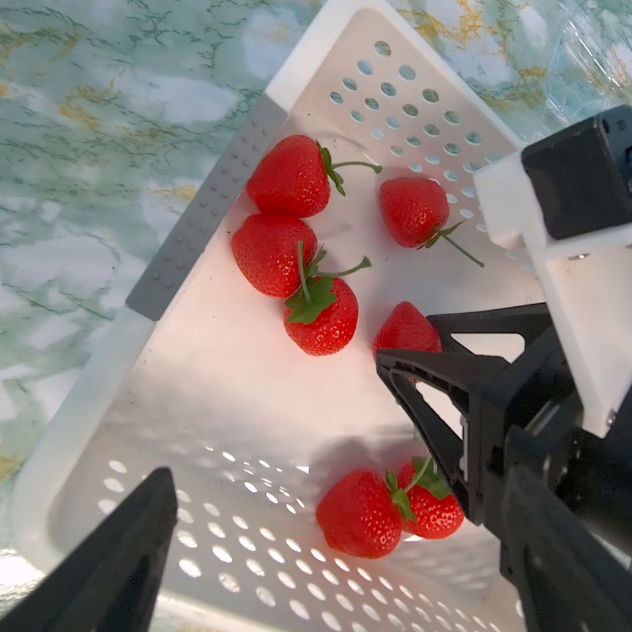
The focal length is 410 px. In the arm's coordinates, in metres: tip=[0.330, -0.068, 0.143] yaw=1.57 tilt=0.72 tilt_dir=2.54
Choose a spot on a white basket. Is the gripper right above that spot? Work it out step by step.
White basket: at (199, 395)
Going straight down, the gripper lands at: (217, 389)
Error right in the picture ~ -0.009 m
Error up in the picture ~ -0.002 m
Picture right, in the arm's axes = (cos(yaw), sin(yaw)) = (cos(1.57), sin(1.57)) = (0.001, 1.000)
Picture up, in the arm's axes = (-sin(yaw), cos(yaw)) = (-1.000, 0.001)
Move = error right * picture right + error up * picture up = -0.009 * (0.001, 1.000) + (-0.002) * (-1.000, 0.001) = (0.002, -0.009) m
Target = tip + move = (0.330, -0.068) + (0.002, -0.009) = (0.332, -0.077) m
Distance to move = sqrt(0.002**2 + (-0.009)**2) = 0.009 m
Lined up (within 0.02 m)? 0.009 < 0.02, so yes
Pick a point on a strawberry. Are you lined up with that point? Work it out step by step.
Strawberry: at (294, 173)
Going straight down, the gripper lands at: (217, 389)
Error right in the picture ~ 0.028 m
Error up in the picture ~ 0.101 m
Picture right, in the arm's axes = (cos(yaw), sin(yaw)) = (cos(1.57), sin(1.57)) = (0.001, 1.000)
Picture up, in the arm's axes = (-sin(yaw), cos(yaw)) = (-1.000, 0.001)
Move = error right * picture right + error up * picture up = 0.028 * (0.001, 1.000) + 0.101 * (-1.000, 0.001) = (-0.101, 0.028) m
Target = tip + move = (0.330, -0.068) + (-0.101, 0.028) = (0.229, -0.040) m
Distance to move = sqrt((-0.101)**2 + 0.028**2) = 0.105 m
Lined up (within 0.02 m)? 0.105 >= 0.02, so no
